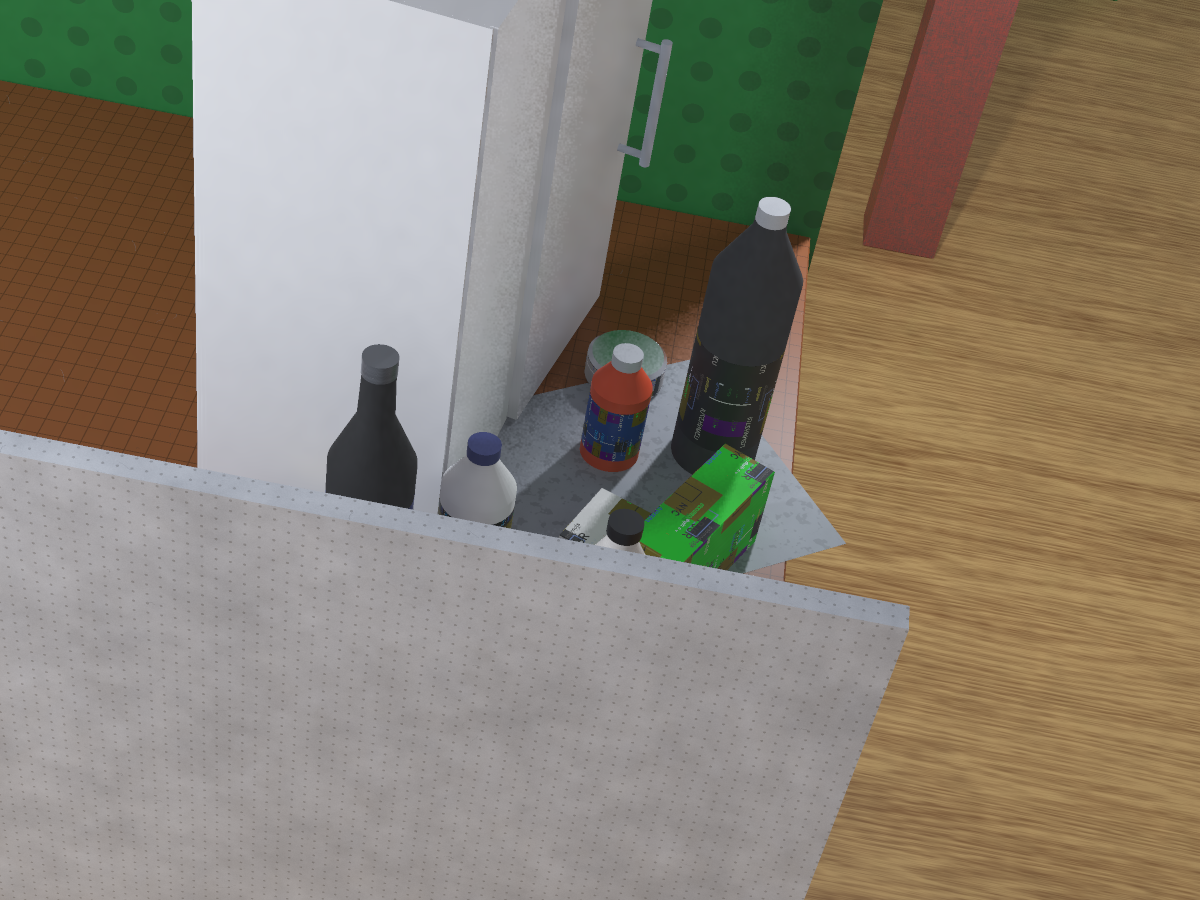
depth check: the bottle at (739, 341) beyond the surface at (141, 519)?
yes

depth check: the surface at (1142, 258) beyond the surface at (734, 394)?
yes

depth check: the surface at (181, 35) beyond the surface at (426, 357)?
yes

depth check: the surface at (634, 142) beyond the surface at (209, 149)?
yes

So how far is the surface at (426, 357) from the bottle at (739, 341)?
Estimated: 0.32 metres.

